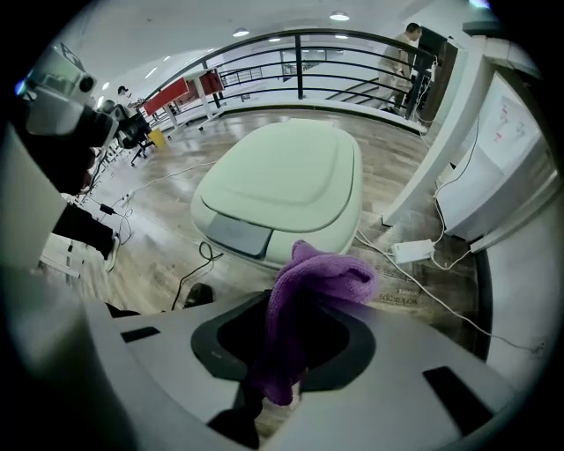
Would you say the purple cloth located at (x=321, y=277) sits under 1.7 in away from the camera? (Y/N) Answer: N
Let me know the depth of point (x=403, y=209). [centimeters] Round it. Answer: 41 cm
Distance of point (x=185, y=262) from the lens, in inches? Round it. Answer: 21 in
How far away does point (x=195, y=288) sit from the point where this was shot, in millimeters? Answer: 438 mm
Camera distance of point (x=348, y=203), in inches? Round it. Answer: 5 in
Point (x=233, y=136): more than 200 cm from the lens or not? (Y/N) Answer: N
